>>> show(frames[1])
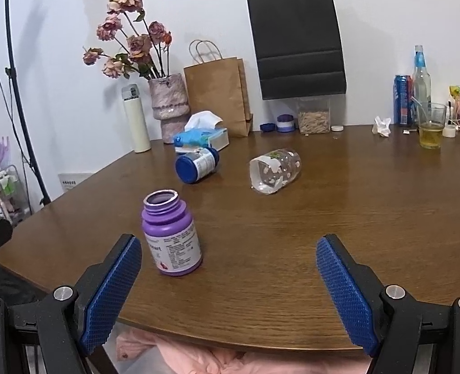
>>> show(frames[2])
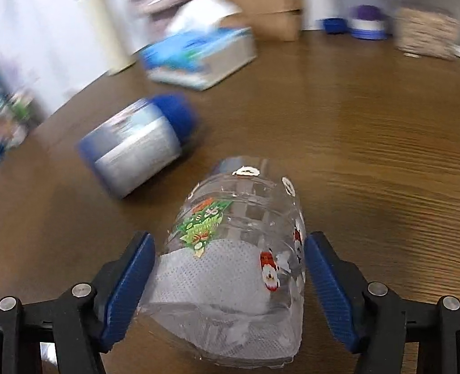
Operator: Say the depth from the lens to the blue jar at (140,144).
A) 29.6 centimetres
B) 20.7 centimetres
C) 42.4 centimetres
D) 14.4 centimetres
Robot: B
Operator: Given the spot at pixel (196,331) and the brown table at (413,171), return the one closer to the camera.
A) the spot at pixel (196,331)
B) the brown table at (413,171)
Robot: A
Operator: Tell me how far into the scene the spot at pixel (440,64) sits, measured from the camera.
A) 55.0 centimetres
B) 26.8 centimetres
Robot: B
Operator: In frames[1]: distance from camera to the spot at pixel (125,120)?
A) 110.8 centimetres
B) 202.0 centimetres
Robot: A
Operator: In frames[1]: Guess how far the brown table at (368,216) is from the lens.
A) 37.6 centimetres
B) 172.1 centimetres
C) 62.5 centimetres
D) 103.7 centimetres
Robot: A
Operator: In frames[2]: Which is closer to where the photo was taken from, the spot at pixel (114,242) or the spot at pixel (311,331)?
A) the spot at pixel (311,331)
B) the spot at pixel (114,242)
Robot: A
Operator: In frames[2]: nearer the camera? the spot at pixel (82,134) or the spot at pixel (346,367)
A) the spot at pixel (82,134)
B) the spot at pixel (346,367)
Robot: B
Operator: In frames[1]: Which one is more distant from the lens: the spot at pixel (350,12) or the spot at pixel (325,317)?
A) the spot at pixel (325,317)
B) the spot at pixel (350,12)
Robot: B
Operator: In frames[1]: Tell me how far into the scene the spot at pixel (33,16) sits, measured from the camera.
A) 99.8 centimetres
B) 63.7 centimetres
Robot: A
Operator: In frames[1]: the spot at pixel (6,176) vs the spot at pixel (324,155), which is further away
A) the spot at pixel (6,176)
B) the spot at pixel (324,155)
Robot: A
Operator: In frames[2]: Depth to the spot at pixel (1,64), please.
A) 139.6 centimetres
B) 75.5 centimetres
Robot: A
